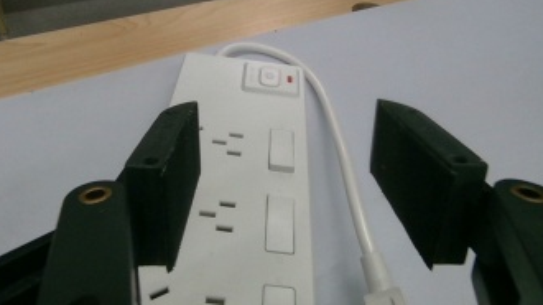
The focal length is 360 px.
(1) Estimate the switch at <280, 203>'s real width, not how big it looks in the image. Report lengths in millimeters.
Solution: 13 mm.
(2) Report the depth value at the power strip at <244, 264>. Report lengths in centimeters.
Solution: 15.8 cm.
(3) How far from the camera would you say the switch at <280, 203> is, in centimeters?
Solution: 18.0 cm.
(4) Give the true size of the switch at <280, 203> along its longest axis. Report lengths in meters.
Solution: 0.027 m.
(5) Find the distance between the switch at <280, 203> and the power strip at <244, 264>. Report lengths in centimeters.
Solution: 3.5 cm.
